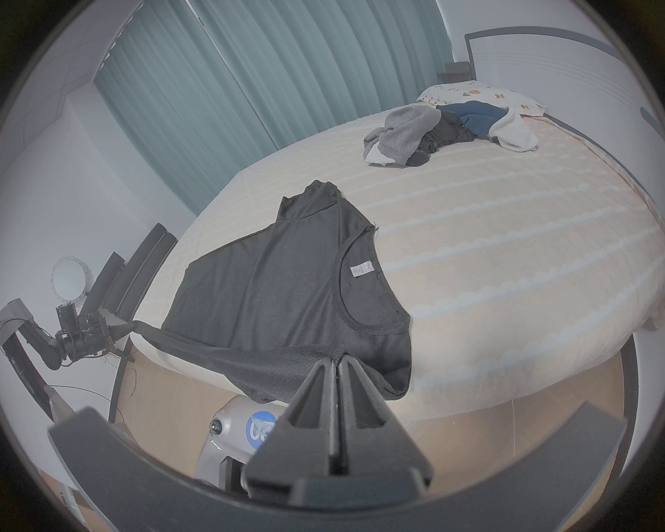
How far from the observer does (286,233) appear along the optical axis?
392mm

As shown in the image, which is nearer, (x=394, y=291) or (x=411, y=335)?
(x=411, y=335)

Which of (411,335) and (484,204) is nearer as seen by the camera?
(411,335)

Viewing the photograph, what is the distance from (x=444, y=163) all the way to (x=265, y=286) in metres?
0.476

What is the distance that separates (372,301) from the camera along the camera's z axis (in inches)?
8.62

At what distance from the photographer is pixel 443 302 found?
186 millimetres

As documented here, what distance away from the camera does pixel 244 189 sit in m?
0.873

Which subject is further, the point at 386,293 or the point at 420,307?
the point at 386,293

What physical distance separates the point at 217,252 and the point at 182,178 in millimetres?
2372

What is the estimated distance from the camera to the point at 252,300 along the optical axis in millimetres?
299

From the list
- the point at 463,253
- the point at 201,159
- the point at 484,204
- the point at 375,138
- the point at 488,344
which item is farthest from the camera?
the point at 201,159

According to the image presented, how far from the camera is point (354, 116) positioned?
4.069 feet

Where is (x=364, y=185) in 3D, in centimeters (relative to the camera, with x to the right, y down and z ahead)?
(7.7, -19.0, 40.0)

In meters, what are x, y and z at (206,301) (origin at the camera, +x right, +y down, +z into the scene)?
(-0.291, 0.080, 0.363)

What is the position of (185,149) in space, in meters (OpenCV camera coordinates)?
(-1.686, -1.354, 1.478)

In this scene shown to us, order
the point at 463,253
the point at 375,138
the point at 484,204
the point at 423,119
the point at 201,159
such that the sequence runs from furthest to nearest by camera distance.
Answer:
the point at 201,159 > the point at 375,138 > the point at 423,119 > the point at 484,204 > the point at 463,253

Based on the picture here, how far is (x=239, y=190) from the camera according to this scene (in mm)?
900

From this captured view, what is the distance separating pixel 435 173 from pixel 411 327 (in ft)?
1.129

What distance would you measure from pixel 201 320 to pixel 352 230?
1.199ft

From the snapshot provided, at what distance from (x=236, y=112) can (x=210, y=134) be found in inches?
16.21

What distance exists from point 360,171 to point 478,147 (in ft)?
1.100

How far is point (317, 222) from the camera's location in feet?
1.219

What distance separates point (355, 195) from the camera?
1.272ft
